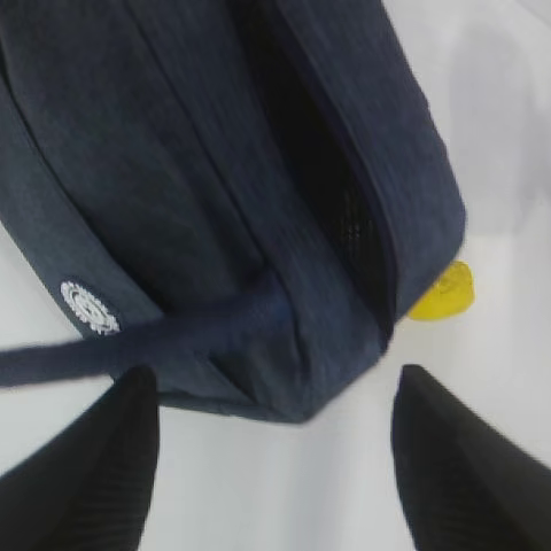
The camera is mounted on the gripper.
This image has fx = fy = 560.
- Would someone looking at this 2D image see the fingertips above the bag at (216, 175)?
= no
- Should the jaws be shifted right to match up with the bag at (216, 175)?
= no
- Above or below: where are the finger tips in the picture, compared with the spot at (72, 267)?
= below
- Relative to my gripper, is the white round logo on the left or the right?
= left
